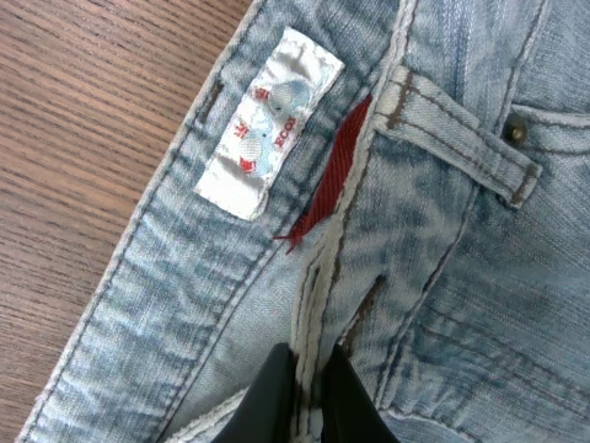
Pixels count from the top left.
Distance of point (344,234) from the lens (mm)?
I'd say 113 millimeters.
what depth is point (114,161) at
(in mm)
About 117 millimeters from the camera.
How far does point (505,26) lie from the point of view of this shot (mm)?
Roughly 111 millimeters from the viewpoint.
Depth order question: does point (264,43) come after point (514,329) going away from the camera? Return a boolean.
false
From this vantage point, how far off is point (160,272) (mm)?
About 118 millimeters.
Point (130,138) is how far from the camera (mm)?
The camera is 116 millimeters from point (130,138).
